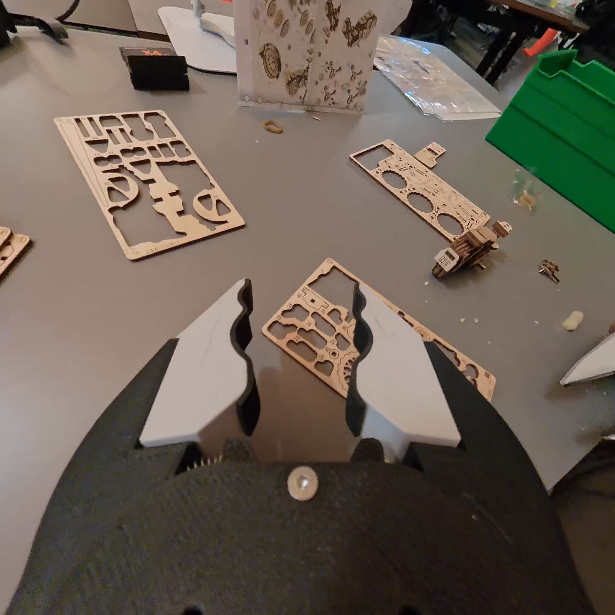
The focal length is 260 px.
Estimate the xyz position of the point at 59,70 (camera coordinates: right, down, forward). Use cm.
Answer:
(-24.4, -23.3, 25.3)

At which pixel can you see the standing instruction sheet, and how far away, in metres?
[304,54], 0.290 metres

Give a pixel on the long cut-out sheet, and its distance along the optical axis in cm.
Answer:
(419,189), 30.7 cm

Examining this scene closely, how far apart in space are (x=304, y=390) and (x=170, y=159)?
0.229m

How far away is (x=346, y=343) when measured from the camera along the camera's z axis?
19.1cm

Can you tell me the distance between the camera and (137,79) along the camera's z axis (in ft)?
0.857

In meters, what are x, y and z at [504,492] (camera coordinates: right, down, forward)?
(0.040, 0.038, 0.052)

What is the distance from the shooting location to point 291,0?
0.254 metres

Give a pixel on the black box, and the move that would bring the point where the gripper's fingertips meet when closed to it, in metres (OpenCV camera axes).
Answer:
(154, 68), offset (-0.155, -0.229, 0.110)

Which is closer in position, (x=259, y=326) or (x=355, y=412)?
(x=355, y=412)

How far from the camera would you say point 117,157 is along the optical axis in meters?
0.219

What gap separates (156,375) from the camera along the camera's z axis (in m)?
0.078

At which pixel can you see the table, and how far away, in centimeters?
(292,206), 24.6 centimeters

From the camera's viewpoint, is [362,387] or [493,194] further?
[493,194]

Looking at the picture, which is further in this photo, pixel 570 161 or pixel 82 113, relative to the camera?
pixel 570 161

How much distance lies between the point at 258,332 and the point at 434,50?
0.816 meters

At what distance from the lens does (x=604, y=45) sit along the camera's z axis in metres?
2.083

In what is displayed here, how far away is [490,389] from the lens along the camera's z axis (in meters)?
0.199

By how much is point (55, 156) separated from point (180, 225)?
4.62 inches

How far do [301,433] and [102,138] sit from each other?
288 mm

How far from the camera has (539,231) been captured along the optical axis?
0.333 metres
